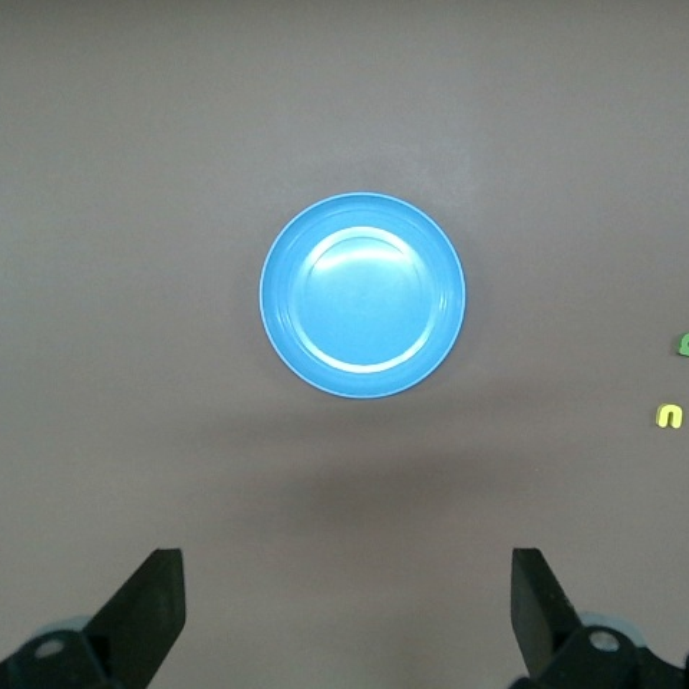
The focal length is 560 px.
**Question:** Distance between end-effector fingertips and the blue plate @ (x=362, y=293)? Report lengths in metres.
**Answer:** 0.404 m.

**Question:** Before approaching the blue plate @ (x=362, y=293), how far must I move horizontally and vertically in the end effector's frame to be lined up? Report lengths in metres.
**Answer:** Left: 0.012 m; up: 0.085 m.

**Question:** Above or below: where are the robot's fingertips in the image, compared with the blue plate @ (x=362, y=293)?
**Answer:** Below.

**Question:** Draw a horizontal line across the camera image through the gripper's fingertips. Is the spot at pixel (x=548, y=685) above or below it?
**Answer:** Below.

